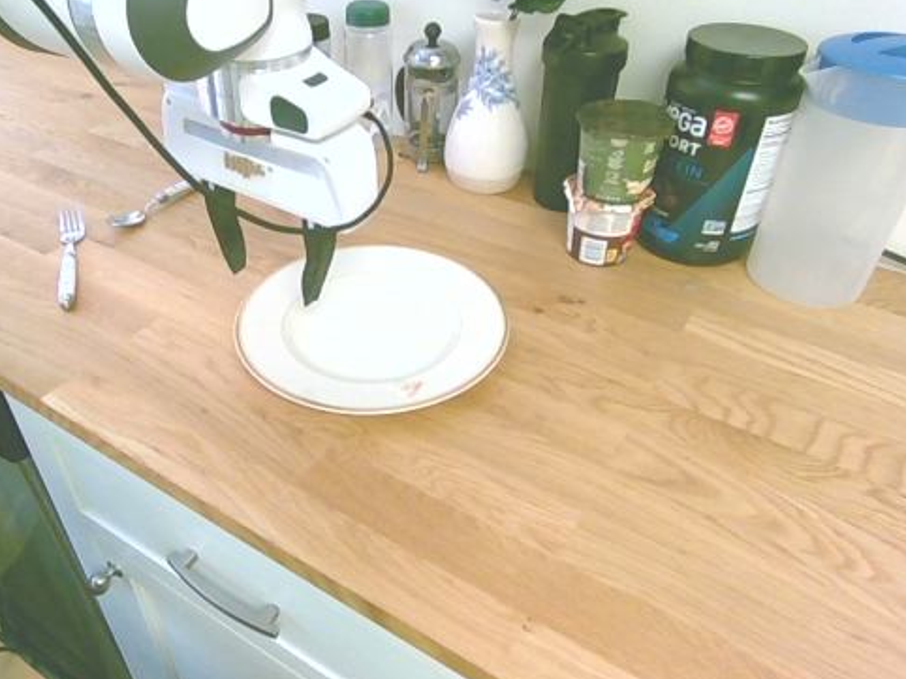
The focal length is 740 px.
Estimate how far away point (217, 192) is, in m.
0.638
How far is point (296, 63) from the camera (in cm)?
52.1
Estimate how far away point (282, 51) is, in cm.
51.0
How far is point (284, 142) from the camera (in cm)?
53.5
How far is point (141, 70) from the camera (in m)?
0.441
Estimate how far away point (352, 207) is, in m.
0.547
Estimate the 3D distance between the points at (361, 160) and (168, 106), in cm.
18.1
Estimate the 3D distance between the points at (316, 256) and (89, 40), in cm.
23.8
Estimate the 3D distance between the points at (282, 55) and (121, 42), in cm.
12.6
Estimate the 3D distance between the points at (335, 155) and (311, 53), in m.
0.080
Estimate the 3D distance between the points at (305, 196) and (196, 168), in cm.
11.9
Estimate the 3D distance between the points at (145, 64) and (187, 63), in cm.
2.4
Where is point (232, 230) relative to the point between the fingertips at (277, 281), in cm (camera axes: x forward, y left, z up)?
-1.7, 3.8, 4.4
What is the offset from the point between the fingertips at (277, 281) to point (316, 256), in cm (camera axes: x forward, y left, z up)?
-6.5, -4.2, 1.6
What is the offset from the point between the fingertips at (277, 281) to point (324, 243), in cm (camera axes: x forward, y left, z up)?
-6.6, -4.8, 2.6
